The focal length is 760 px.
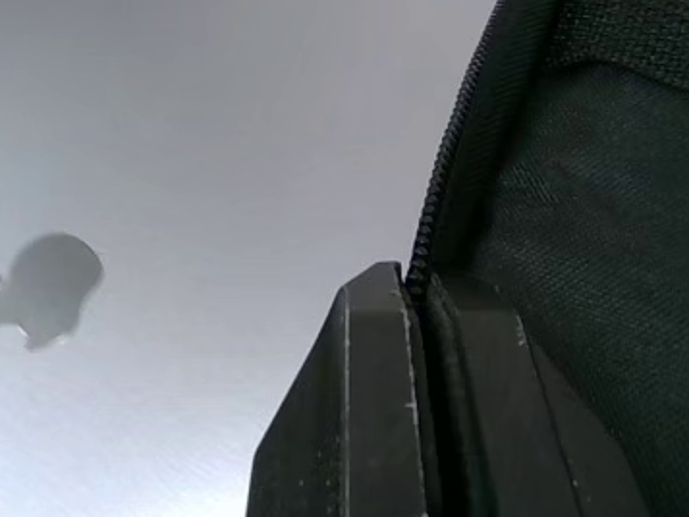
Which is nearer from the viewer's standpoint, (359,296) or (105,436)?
(359,296)

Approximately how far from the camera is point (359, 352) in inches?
2.88

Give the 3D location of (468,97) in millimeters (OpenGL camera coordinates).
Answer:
(18, 23, -109)

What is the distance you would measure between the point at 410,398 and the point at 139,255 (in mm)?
110

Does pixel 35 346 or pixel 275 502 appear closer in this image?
pixel 275 502

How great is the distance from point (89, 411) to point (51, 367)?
1.6 centimetres

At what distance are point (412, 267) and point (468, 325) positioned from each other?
15mm

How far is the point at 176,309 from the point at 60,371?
0.087 feet

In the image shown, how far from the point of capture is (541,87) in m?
0.123

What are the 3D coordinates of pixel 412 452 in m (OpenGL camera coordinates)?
(0.006, -0.016, -0.064)

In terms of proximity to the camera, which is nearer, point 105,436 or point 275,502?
point 275,502

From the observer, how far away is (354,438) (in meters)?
0.065

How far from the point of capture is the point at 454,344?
74mm

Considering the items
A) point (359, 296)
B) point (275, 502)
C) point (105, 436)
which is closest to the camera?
point (275, 502)

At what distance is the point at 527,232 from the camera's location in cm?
11.1

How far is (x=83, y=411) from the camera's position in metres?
0.147

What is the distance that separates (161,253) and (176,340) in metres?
0.023

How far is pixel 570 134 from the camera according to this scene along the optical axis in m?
0.118

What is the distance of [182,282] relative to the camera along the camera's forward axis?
158 mm

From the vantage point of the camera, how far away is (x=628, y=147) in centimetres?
11.4

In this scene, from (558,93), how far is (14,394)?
0.119 meters

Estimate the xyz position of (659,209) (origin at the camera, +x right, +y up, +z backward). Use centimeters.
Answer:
(4.5, 0.7, -10.8)

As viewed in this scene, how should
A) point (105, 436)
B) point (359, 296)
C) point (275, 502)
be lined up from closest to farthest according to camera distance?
point (275, 502) < point (359, 296) < point (105, 436)
